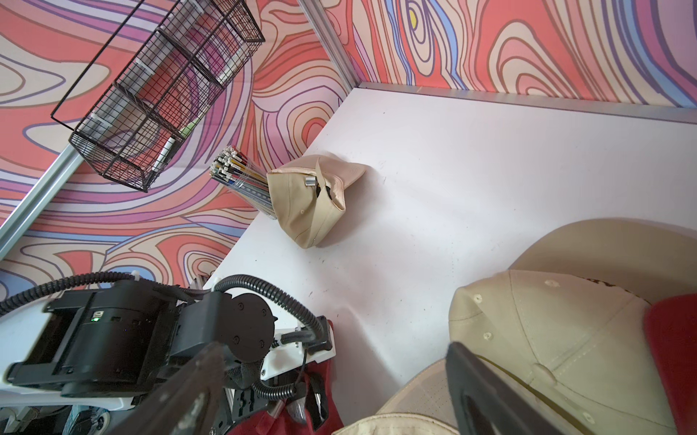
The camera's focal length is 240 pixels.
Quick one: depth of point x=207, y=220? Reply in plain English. Point x=207, y=220 appears at a camera distance of 68.8 cm.
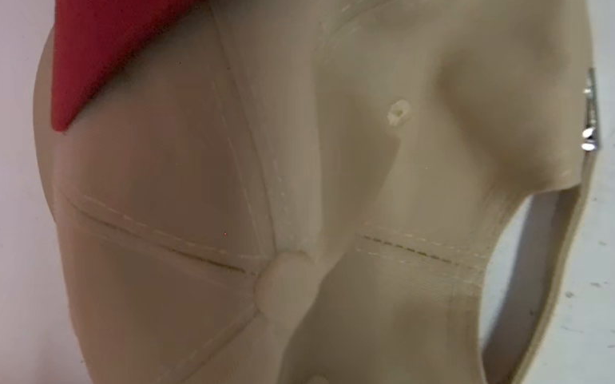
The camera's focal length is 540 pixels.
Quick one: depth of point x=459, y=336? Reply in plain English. Point x=459, y=336 appears at a camera distance of 18.0 cm.
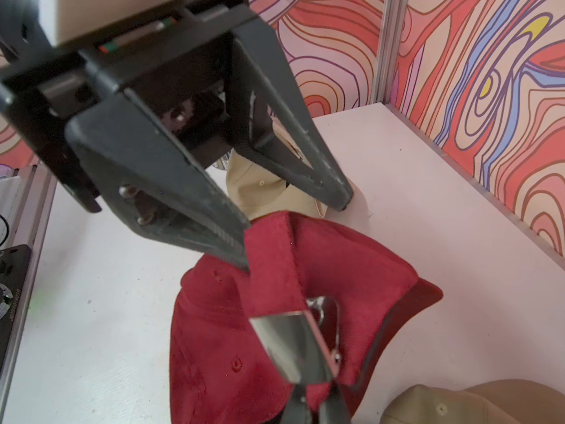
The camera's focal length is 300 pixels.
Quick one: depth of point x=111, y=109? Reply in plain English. Point x=111, y=109 appears at a camera distance of 11.0 cm.
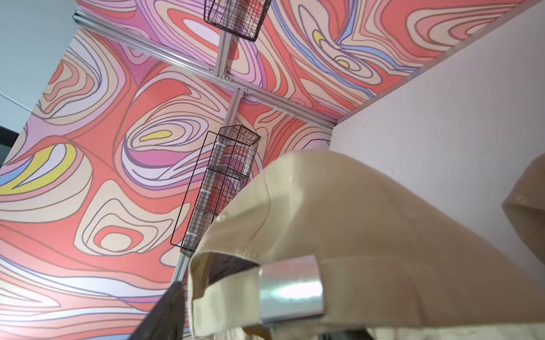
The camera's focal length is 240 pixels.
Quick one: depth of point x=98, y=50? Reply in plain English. Point x=98, y=50 appears at a camera distance of 71.0 cm.
